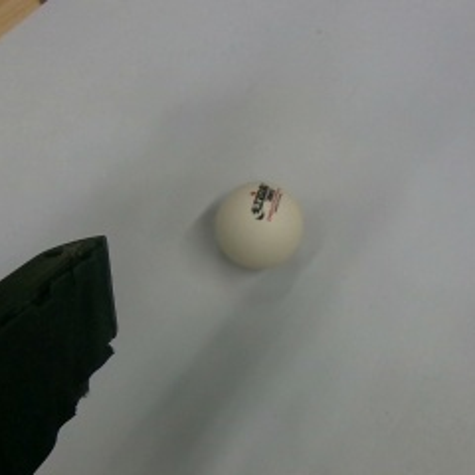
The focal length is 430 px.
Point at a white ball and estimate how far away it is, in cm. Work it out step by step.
Position in the image: (260, 214)
Edges: (216, 225), (301, 225)
Apparent size = 301 - 216 = 85 px
Physical size ≈ 3.7 cm
Distance from the camera = focal length * physical size / apparent size = 430 * 3.7 / 85 = 18.7 cm
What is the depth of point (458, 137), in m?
0.245
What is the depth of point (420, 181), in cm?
23.5
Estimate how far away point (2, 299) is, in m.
0.066
